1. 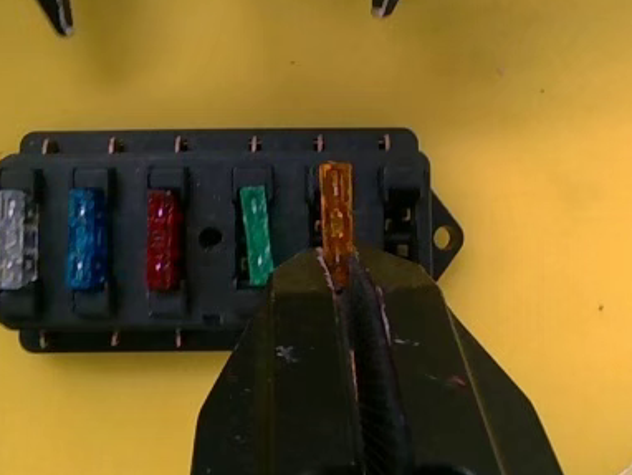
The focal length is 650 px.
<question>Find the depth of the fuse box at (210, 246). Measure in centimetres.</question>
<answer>13.6</answer>
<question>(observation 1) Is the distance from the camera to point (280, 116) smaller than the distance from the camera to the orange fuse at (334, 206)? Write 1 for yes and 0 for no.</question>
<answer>0</answer>
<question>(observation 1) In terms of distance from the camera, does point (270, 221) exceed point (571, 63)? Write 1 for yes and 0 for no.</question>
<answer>0</answer>
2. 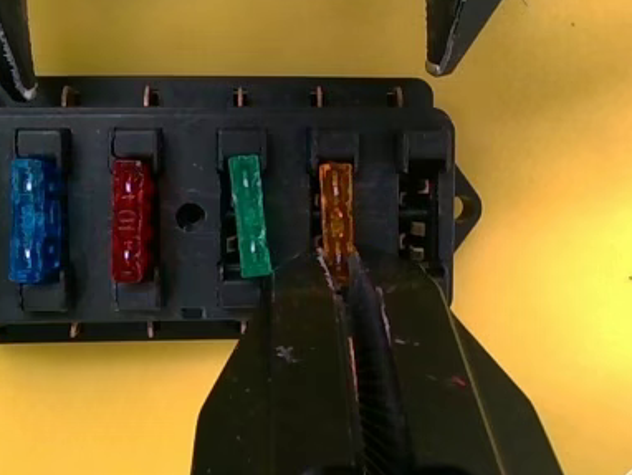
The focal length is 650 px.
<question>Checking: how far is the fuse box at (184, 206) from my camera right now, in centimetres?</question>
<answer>11.5</answer>
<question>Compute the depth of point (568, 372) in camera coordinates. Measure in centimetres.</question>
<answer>14.7</answer>
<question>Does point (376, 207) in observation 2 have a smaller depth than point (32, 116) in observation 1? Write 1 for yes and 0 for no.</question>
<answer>1</answer>
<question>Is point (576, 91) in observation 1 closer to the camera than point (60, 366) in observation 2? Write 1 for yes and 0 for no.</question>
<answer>0</answer>
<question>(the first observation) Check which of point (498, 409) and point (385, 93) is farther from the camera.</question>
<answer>point (385, 93)</answer>
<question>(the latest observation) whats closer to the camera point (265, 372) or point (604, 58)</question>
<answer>point (265, 372)</answer>
